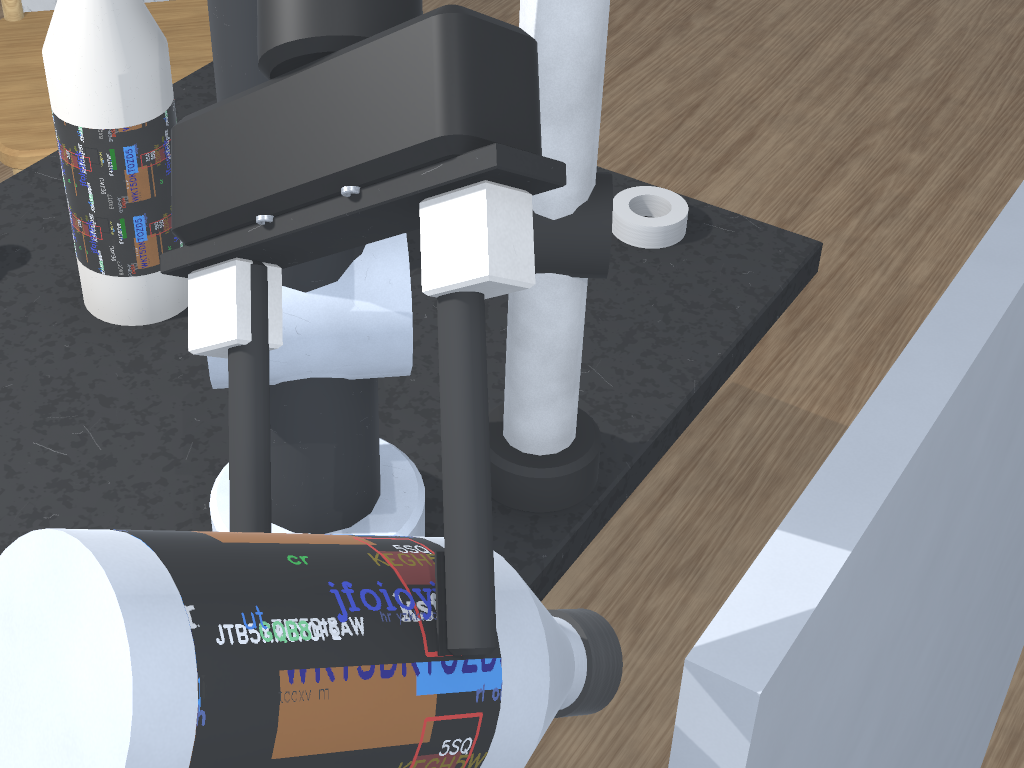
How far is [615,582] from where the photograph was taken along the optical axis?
6.731ft

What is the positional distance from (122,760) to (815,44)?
10.520 ft

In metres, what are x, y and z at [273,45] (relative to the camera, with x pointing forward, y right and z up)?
(0.393, -0.060, 0.086)

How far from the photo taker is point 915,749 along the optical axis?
0.767 m

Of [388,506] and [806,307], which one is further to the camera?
[806,307]

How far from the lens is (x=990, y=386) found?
1.733 ft

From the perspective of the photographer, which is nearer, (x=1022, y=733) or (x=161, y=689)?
(x=161, y=689)

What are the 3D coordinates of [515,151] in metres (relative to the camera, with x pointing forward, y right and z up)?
(0.353, 0.001, 0.053)

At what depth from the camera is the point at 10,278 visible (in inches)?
42.75

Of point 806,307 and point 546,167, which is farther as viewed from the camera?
point 806,307

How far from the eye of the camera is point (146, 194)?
991 mm

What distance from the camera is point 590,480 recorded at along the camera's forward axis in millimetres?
919

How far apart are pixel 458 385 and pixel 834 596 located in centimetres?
12.2

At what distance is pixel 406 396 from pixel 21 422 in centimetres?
24.0

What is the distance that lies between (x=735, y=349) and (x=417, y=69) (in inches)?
28.41

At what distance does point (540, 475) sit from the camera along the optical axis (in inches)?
35.26

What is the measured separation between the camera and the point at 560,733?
1.853m
